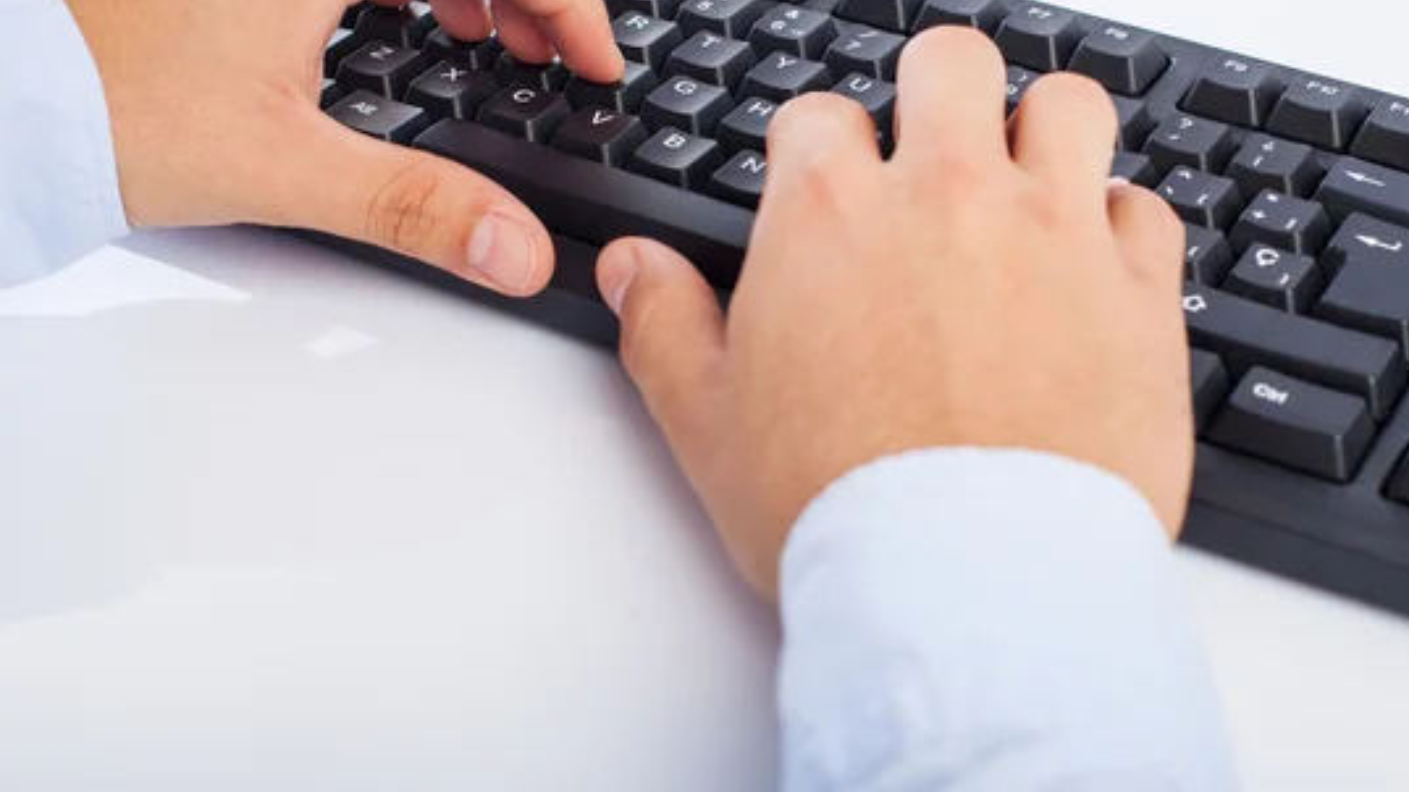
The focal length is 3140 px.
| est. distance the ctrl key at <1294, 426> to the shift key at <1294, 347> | 0.020 metres. |
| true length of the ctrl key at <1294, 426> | 0.026 metres. |
